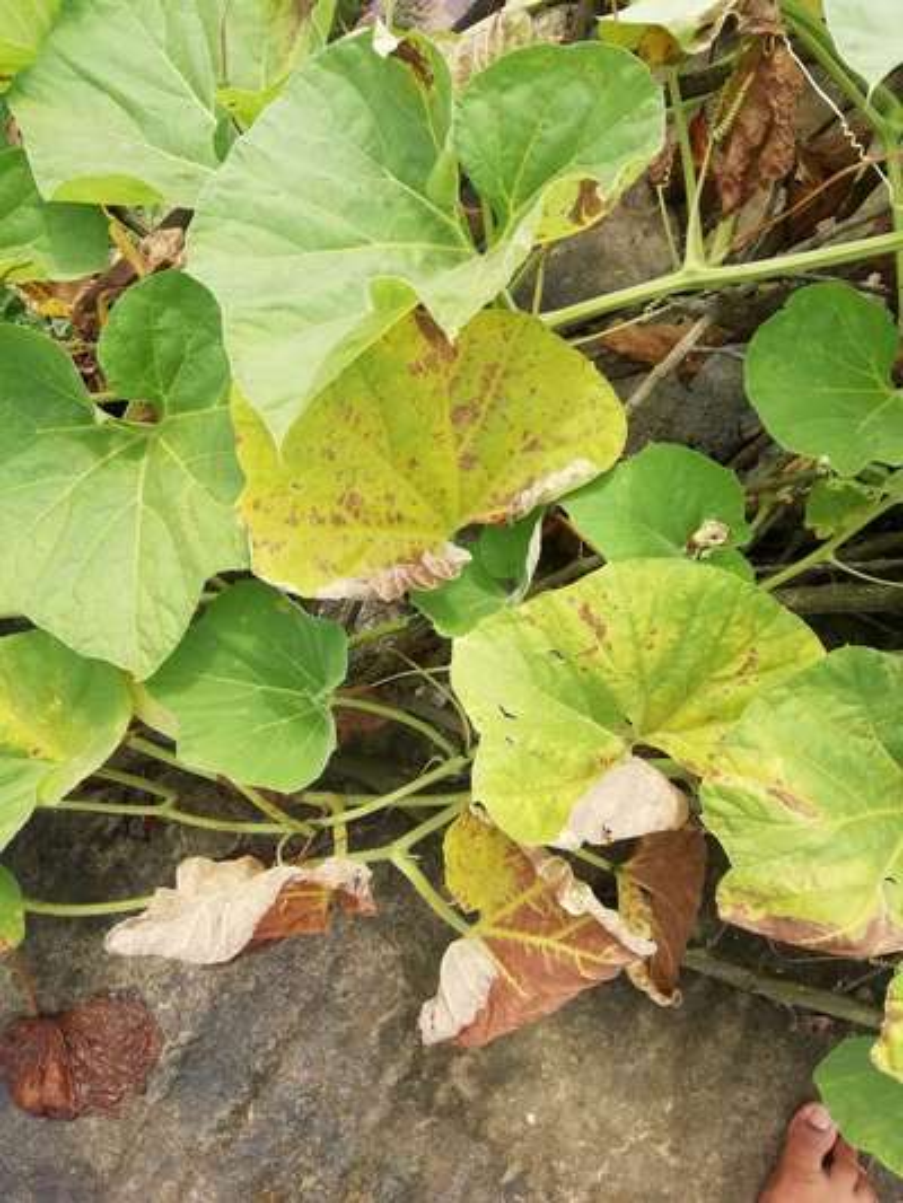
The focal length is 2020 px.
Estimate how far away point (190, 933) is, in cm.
95.8
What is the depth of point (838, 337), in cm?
93.9
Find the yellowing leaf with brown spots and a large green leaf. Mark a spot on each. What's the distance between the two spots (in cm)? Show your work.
Yellowing leaf with brown spots: pixel (421, 454), depth ≈ 94.4 cm
Large green leaf: pixel (389, 199), depth ≈ 87.8 cm
Offset across the image ≈ 10.7 cm
Depth offset = 94.4 − 87.8 = 6.6 cm
Distance = √(offset across the image² + depth offset²) = √(10.7² + 6.6²) = 12.6 cm
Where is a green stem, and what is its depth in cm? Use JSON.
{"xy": [168, 815], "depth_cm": 111.7}
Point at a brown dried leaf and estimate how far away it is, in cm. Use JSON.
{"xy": [238, 908], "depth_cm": 96.0}
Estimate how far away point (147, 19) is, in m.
0.95
